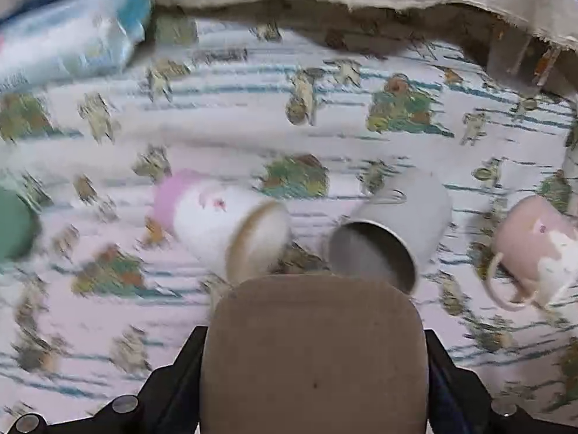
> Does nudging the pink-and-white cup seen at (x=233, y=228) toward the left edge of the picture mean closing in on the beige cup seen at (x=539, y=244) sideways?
no
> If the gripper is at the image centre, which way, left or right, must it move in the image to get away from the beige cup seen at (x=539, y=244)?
left
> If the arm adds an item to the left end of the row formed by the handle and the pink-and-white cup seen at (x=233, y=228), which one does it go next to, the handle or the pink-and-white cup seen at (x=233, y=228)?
the pink-and-white cup
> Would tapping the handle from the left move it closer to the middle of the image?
no
